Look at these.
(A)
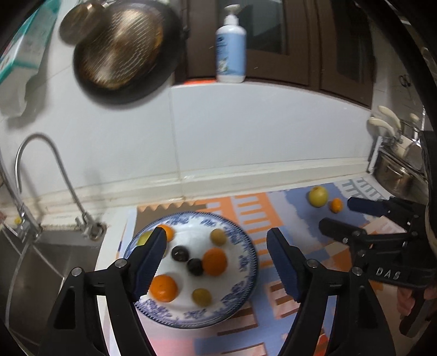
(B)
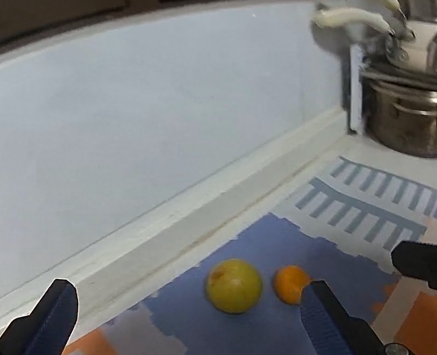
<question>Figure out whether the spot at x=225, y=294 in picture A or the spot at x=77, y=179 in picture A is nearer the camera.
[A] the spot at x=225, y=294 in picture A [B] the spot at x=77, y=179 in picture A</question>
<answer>A</answer>
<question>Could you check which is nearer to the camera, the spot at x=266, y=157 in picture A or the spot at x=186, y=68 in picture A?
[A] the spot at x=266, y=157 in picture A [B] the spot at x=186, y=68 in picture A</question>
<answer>B</answer>
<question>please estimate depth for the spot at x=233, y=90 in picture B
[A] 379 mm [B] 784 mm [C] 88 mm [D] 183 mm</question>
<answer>A</answer>
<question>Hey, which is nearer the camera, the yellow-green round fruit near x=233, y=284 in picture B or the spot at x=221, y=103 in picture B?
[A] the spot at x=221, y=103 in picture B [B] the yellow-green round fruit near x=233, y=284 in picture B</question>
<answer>B</answer>
